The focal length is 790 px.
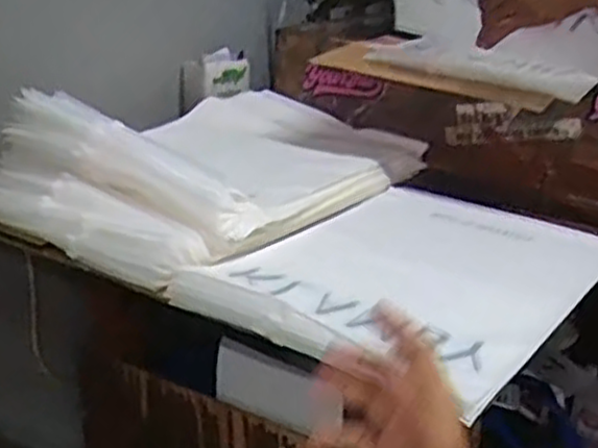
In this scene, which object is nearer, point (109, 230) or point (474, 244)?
point (109, 230)

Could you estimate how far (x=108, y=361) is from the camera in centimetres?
113.4

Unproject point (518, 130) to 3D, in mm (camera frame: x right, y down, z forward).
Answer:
(305, -130, 1094)

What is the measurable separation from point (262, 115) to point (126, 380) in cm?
44.0

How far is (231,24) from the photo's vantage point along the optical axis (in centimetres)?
168.0

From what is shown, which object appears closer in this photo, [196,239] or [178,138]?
[196,239]

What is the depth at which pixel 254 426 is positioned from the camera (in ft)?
3.246

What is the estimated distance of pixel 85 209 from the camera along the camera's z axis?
0.828 meters

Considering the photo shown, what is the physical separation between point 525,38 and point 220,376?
59.1 cm

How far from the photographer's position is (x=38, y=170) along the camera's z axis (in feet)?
2.918

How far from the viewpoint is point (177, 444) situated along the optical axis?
109.9 centimetres

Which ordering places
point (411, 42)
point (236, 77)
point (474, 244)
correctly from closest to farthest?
point (474, 244)
point (411, 42)
point (236, 77)

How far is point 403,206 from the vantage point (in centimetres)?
93.6

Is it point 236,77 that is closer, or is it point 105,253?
point 105,253

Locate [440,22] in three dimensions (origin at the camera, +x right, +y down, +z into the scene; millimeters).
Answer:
(191, -272, 1064)

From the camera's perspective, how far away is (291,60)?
1259 millimetres

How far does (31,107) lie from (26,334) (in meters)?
0.385

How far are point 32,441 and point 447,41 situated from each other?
2.756ft

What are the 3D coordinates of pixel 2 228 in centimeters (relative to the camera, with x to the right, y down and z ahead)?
(-31.8, 0.5, 86.4)

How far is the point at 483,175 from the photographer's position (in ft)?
3.950

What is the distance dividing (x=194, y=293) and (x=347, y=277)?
20.3cm

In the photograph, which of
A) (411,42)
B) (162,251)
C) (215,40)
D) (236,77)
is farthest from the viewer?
(215,40)

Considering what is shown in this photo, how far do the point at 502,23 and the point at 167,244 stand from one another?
1.859ft
